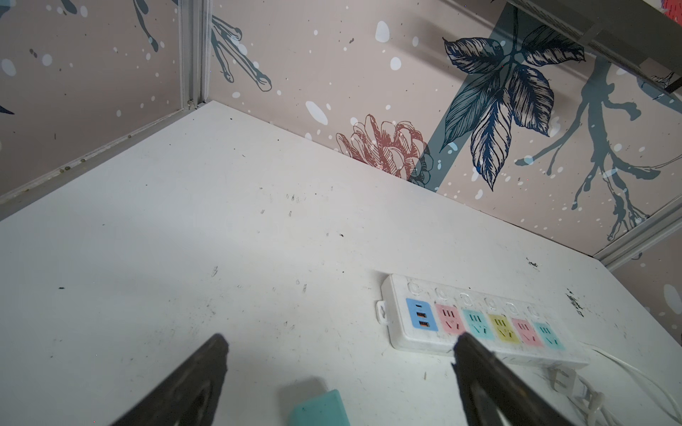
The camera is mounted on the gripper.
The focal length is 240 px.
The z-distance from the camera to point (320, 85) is 0.539 m.
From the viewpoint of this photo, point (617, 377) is 0.371 m away.
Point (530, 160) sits 0.601 m from the camera.
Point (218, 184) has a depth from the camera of 0.351 m.
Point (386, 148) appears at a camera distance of 0.608 m.
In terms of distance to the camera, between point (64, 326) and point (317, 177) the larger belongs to point (317, 177).
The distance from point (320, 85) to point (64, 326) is 0.522 m.
